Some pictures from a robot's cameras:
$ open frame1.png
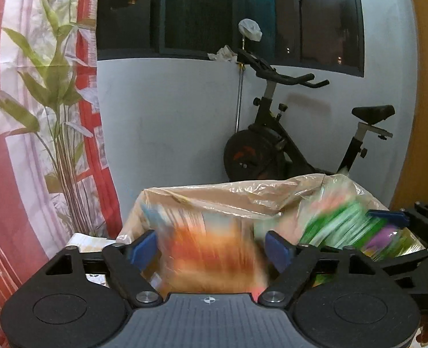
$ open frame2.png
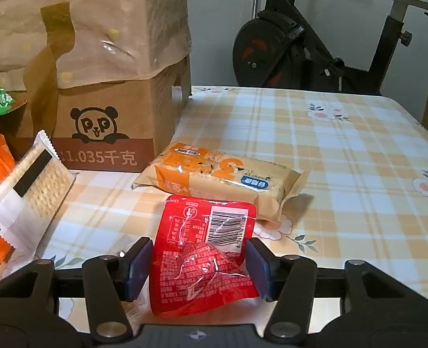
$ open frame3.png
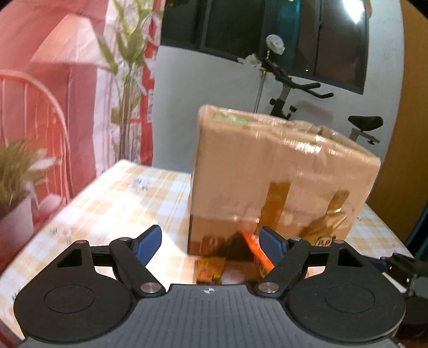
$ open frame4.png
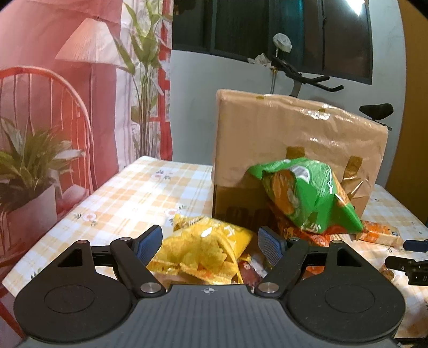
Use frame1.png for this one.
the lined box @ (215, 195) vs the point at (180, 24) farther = The point at (180, 24).
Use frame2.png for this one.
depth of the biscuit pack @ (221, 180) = 0.21m.
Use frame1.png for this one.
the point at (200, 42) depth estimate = 1.32m.
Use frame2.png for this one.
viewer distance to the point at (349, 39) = 1.18m.
